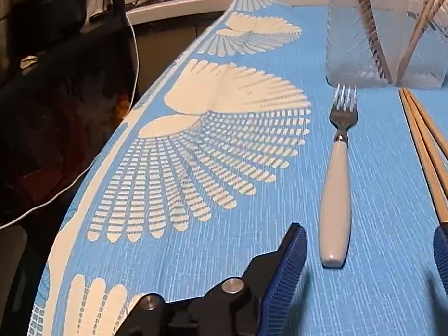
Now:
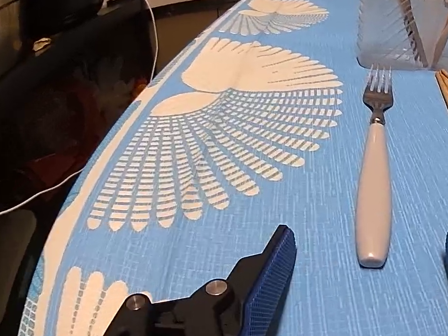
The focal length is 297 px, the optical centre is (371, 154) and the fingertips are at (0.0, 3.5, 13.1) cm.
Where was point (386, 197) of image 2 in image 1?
[346, 208]
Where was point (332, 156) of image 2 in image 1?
[300, 172]
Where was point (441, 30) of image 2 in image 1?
[405, 48]
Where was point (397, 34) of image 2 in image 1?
[363, 53]
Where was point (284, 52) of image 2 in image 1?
[258, 73]
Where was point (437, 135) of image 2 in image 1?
[396, 150]
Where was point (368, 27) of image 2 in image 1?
[335, 48]
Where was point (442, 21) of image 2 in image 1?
[406, 40]
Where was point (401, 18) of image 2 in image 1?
[365, 39]
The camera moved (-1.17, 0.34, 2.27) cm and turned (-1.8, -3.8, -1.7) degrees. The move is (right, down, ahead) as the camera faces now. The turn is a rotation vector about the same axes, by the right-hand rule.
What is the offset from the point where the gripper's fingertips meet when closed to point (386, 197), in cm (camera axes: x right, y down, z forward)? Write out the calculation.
Same point in image 1: (346, 208)
Lens distortion: small
With the camera's turn undone = (346, 208) rotated by (1.8, 3.8, 1.7) degrees = (364, 198)
Disparity in x = 364 - 386 = -22 px
Pixels from centre = 364 - 371 = -7 px
Depth = (focal length × move right - pixels from centre × move ahead) / disparity = (297 × (-1.17) - (-7) × 2.27) / (-22) = (-347.49 - (-15.89)) / (-22) = -331.6 / (-22) = 15.1 cm
Right of the camera = (x - centre x) × depth / focal length = (386 - 371) × 15.1 / 297 = 0.8 cm
Down from the camera = (y - centre y) × depth / focal length = (197 - 154) × 15.1 / 297 = 2.2 cm
From the fingertips = (right, down, depth) - fingertips = (0.8, 2.2, 15.1) - (0.0, 3.5, 13.1) = (0.8, -1.3, 2.0) cm
Would closing now pinch that exact spot? no
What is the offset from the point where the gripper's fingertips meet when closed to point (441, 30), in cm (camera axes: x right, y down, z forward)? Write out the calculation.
Same point in image 1: (405, 48)
Lens distortion: too large to triangulate
Depth by eye ≈ 28.6 cm
Right of the camera ≈ 7.3 cm
Down from the camera ≈ -12.9 cm
From the fingertips = (right, down, depth) - fingertips = (7.3, -12.9, 28.6) - (0.0, 3.5, 13.1) = (7.3, -16.4, 15.5) cm
Would closing now pinch that exact spot? no
